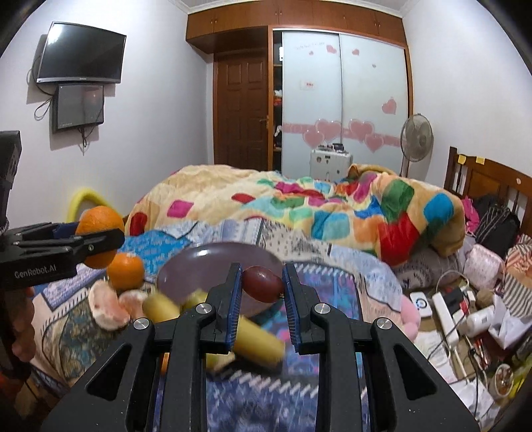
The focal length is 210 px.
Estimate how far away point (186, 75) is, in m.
1.89
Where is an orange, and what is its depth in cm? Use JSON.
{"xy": [126, 269], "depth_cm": 25.6}
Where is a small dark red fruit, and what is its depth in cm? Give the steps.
Position in the image: (261, 284)
Edge pixels: (252, 297), (271, 271)
Span in the image = sqrt((271 - 252)^2 + (297 - 271)^2) = 32 px
Actual span: about 1.8 cm
Depth = focal length * actual span / span in the image = 210 * 1.8 / 32 = 11.8 cm
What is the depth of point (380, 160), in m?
1.80
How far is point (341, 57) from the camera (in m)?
1.49
